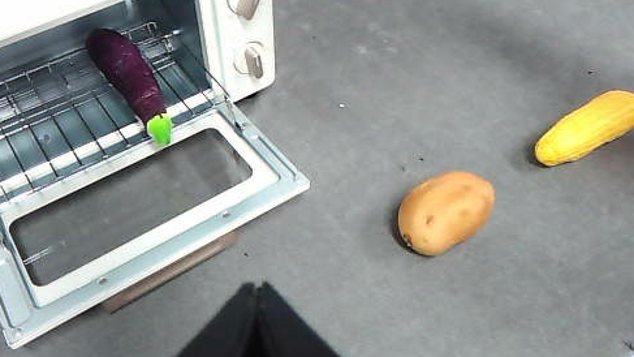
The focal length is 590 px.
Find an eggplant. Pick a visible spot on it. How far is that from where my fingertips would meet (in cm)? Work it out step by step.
Where the fingertips would meet: at (260, 325), depth ≈ 12.3 cm
Eggplant: at (113, 52), depth ≈ 57.3 cm
Ahead = object depth - fingertip depth = 57.3 - 12.3 = 45.0 cm
Right of the fingertips ≈ -13.9 cm
Down from the fingertips ≈ -15.6 cm
Distance = √(ahead² + right² + down²) = √(45.0² + (-13.9)² + (-15.6)²) = 49.6 cm
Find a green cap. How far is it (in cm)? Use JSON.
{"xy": [160, 124], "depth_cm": 53.3}
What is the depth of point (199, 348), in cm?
9.8
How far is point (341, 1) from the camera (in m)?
0.81
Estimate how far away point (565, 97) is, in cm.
66.7
